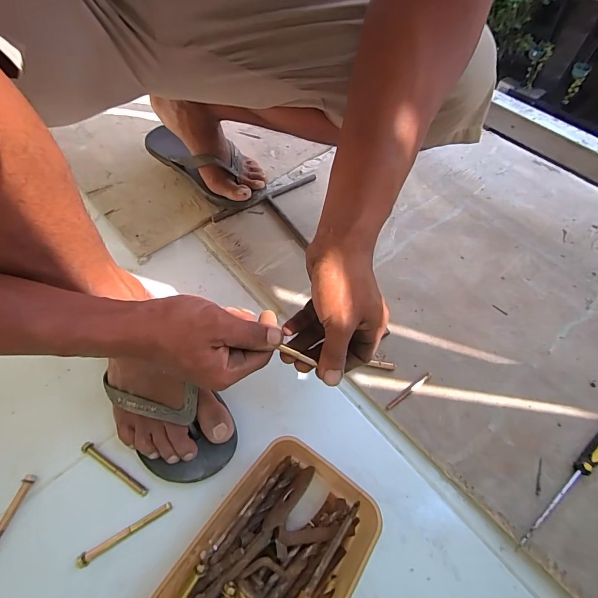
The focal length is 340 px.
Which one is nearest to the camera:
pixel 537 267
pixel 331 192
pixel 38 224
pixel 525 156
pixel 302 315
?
pixel 38 224

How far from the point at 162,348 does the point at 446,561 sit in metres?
0.335

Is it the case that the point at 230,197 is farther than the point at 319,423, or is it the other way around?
the point at 230,197

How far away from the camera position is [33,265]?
0.791 feet

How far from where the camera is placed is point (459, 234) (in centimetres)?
54.3

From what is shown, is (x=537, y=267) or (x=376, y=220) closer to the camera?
(x=376, y=220)

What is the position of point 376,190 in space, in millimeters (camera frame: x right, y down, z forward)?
(62, -86, 269)

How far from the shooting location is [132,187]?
0.587m

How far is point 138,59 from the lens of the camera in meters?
0.351

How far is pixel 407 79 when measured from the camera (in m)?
0.252

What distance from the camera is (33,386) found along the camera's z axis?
415 mm

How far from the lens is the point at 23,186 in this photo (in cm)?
20.6

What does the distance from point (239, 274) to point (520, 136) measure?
46.7 centimetres

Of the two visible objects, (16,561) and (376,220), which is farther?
(16,561)

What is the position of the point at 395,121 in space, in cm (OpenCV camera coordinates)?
(7.4, -13.6, 26.1)

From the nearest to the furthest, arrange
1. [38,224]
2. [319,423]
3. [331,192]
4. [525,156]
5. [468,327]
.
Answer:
[38,224] < [331,192] < [319,423] < [468,327] < [525,156]

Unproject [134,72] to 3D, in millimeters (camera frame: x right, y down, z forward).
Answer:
(-176, -243, 363)

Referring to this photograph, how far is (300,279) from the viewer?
0.489 meters

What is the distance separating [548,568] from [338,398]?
24.8cm

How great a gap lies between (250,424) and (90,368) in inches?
8.63

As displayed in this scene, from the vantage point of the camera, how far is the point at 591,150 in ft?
1.506

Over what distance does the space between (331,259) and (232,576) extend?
29.0 cm

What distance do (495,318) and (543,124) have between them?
0.292 metres
